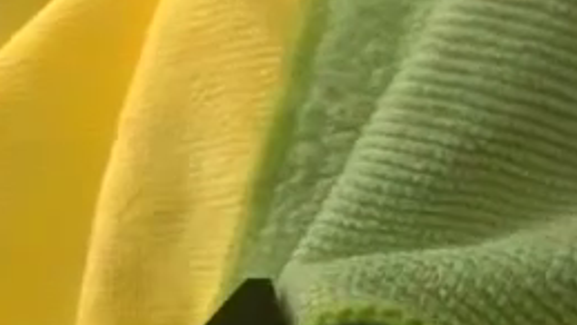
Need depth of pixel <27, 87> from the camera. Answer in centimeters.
~17.0 cm
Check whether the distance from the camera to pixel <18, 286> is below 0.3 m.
Yes
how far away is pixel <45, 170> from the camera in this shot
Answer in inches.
~6.7 in
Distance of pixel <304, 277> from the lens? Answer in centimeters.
~10.2 cm
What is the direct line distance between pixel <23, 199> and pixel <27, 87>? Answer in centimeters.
~2.7 cm
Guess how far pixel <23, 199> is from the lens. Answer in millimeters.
~171 mm
